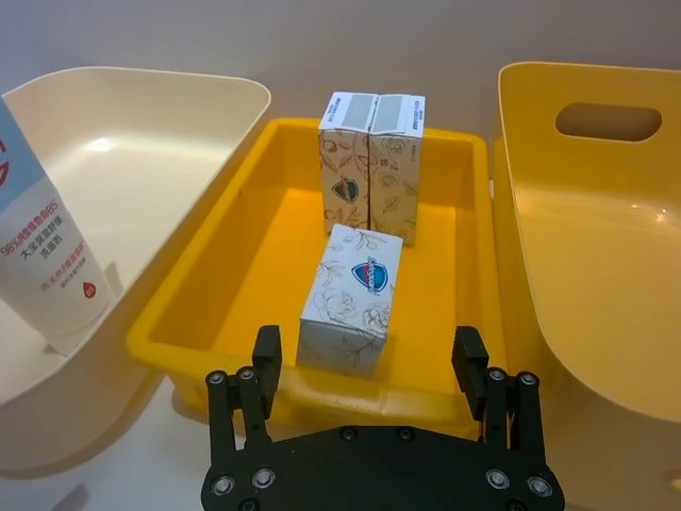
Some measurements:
gripper aperture needed for the carton @ <346, 314>? A rough figure will do.

3 centimeters

I need the length of the carton @ <346, 314>. A rough figure will do.

7 centimeters

